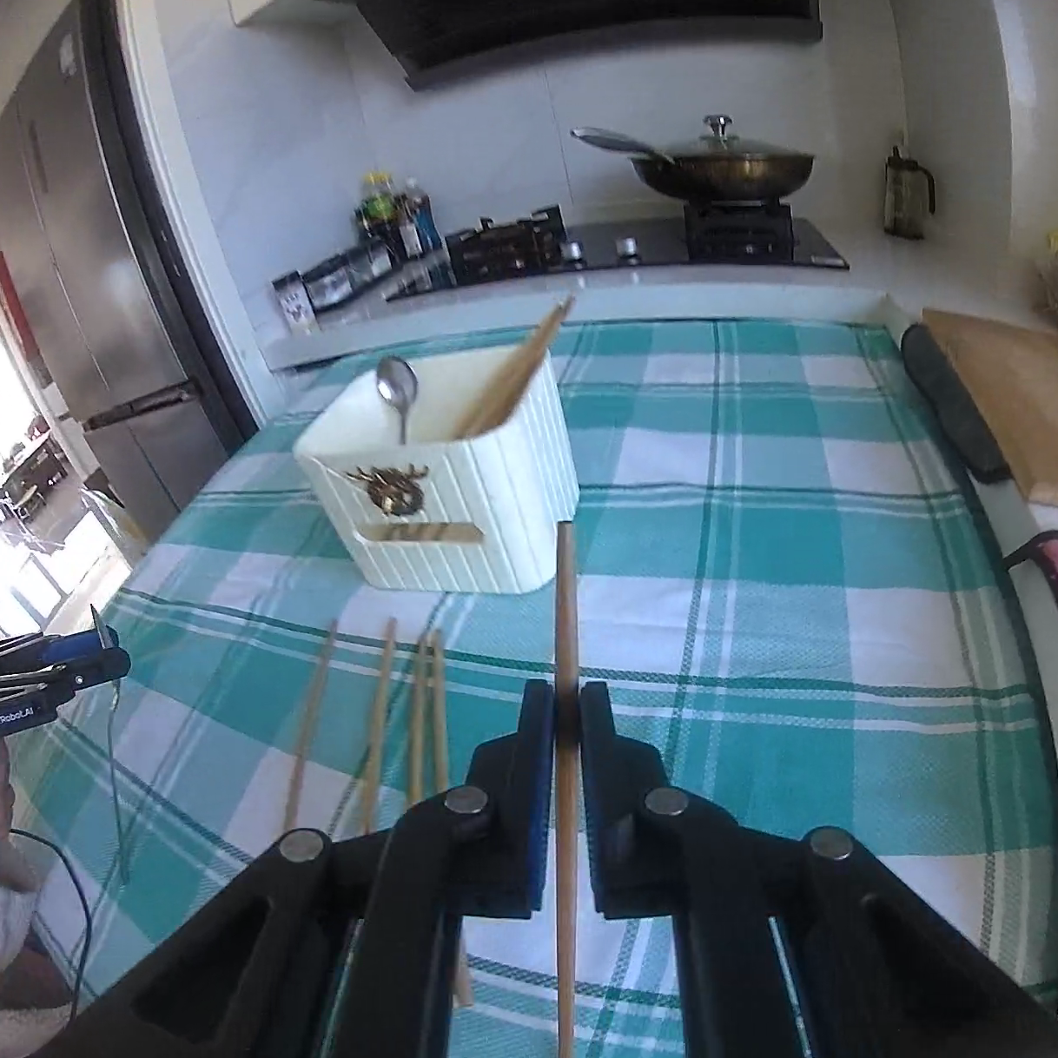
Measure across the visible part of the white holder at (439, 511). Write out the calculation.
True size ≈ 17.5 cm
Opposite edges: (322, 504), (571, 456)
Size in pixels = √((571 - 322)² + (504 - 456)²) = 254 px
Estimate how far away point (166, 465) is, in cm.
109.9
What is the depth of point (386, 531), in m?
0.343
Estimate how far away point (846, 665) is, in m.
0.272
